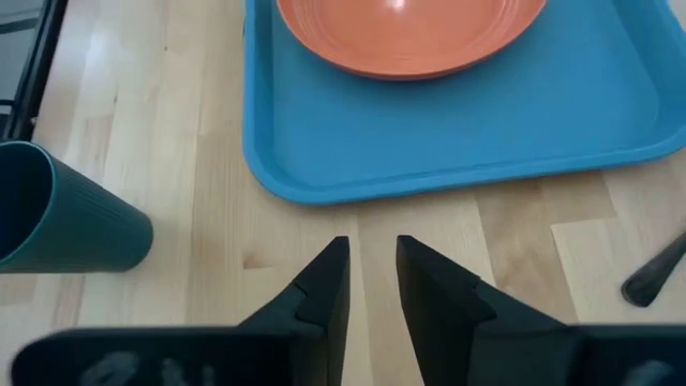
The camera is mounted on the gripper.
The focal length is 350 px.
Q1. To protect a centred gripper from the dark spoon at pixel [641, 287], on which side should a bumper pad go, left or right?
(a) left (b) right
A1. (b) right

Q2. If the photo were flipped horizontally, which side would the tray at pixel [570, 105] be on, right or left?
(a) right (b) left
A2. (b) left

